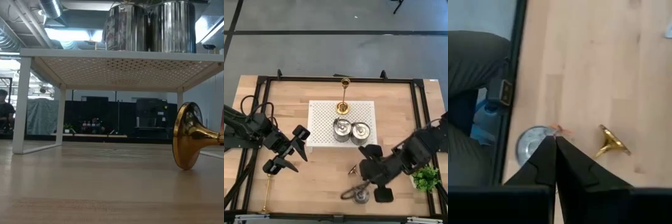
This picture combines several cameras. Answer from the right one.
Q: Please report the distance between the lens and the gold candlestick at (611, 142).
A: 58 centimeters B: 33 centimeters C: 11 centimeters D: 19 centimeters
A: B
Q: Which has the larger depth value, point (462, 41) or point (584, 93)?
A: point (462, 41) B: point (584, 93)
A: A
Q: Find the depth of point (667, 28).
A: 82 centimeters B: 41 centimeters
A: B
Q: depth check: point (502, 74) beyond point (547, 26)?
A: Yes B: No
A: B
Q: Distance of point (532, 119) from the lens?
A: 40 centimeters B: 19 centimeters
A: A
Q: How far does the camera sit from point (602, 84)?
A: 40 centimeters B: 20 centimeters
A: A
